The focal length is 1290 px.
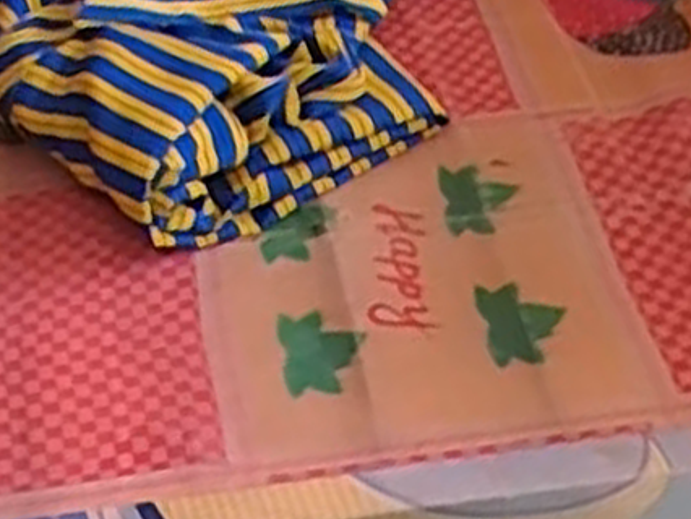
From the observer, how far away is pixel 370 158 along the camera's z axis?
0.566 metres

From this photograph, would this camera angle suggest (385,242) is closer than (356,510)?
No

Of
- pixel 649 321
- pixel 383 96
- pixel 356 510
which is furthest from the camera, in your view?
pixel 383 96

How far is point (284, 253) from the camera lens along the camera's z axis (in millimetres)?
539

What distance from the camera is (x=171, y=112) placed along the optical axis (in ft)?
1.712

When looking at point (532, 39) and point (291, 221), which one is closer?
point (291, 221)

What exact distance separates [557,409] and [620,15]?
23.4 cm

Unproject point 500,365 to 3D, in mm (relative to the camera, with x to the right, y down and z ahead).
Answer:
(59, 41, 507)

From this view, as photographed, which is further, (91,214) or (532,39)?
(532,39)

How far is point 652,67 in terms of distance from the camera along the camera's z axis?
616 millimetres

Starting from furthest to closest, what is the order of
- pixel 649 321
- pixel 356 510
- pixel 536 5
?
1. pixel 536 5
2. pixel 649 321
3. pixel 356 510

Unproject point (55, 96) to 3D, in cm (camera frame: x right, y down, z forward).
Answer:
(-12.4, -7.0, 54.4)

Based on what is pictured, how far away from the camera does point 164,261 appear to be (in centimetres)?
53.2

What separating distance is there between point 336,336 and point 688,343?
13.7 cm

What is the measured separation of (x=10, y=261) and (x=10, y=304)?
2.2cm

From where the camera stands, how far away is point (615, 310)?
0.523 meters

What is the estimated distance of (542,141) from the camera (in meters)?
0.583

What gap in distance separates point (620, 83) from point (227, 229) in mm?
200

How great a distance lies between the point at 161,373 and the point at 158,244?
0.197 feet

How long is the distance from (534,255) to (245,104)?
0.136 metres

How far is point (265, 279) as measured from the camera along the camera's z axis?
53.3 cm

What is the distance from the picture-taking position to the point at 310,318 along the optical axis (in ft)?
1.704

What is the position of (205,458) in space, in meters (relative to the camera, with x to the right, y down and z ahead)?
(-0.052, 0.073, 0.475)
